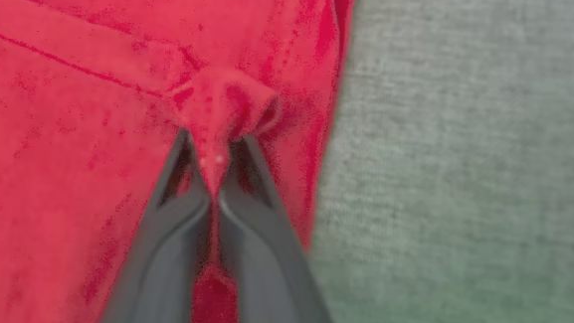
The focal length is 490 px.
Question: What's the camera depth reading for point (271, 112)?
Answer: Around 0.099 metres

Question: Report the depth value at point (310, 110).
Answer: Around 0.102 metres

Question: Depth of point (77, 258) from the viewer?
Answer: Around 0.100 metres

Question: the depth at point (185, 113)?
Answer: Around 0.095 metres

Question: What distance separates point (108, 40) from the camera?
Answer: Around 0.106 metres

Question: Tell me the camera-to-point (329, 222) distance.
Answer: Around 0.102 metres

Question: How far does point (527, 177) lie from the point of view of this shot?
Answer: Around 0.100 metres

